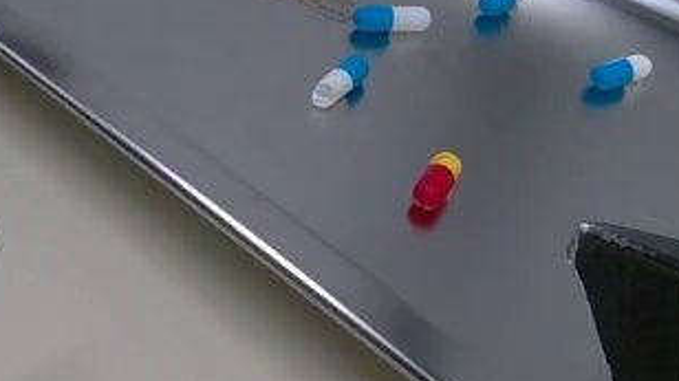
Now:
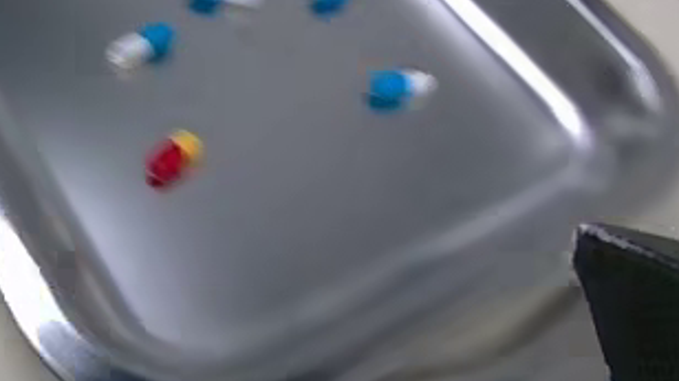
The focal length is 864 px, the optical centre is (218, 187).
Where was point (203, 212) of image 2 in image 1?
[498, 234]
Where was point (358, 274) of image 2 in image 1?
out of view
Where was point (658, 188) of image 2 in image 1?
out of view
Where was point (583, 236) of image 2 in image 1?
on the gripper
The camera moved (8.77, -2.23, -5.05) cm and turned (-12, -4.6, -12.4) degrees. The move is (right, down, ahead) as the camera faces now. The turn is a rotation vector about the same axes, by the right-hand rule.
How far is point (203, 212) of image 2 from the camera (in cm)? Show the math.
In image 1: (498, 234)
Lens distortion: small
Corrected for the turn = (498, 234) rotated by (12, 4.6, 12.4) degrees = (580, 121)
Shift in x = 580 - 203 = 377 px
Pixels from centre = 580 - 218 = 362 px
Depth = (focal length × move right - pixels from centre × move ahead) / shift = (864 × 8.77 - 362 × (-5.05)) / 377 = (7577.28 - (-1828.1)) / 377 = 9405.38 / 377 = 24.9 cm
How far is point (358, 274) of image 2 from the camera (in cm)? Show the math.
In image 1: out of view, so can't triangulate
Depth ≈ 24.3 cm
